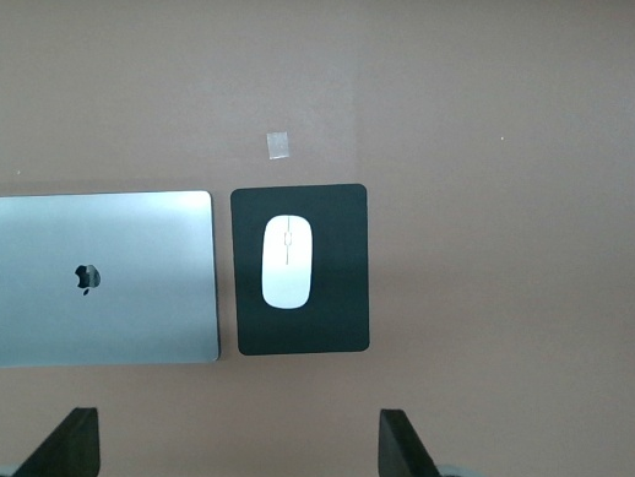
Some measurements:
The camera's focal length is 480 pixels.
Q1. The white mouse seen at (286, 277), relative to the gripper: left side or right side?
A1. Right.

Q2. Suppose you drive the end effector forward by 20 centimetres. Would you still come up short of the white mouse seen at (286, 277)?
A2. Yes.

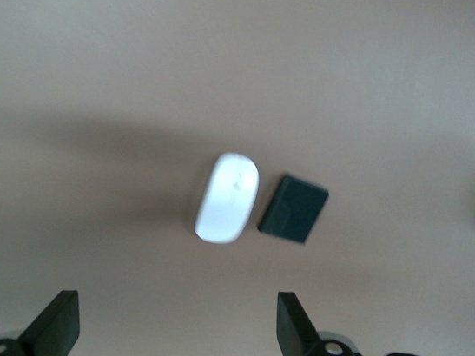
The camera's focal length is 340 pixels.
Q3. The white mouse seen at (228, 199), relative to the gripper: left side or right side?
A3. Right.

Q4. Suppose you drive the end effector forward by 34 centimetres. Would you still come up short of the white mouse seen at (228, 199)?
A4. No.

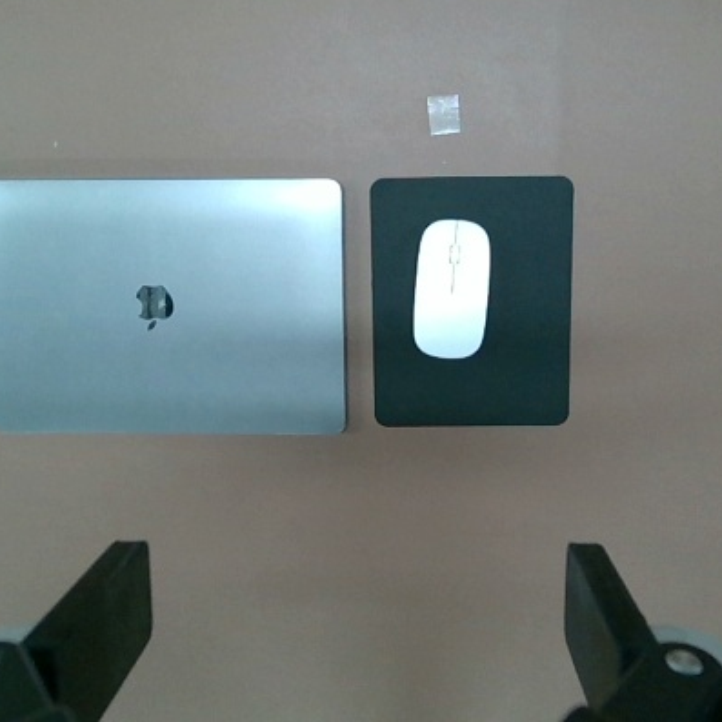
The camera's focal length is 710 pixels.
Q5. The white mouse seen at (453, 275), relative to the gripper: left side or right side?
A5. Right.

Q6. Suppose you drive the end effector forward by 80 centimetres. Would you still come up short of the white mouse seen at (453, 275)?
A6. No.

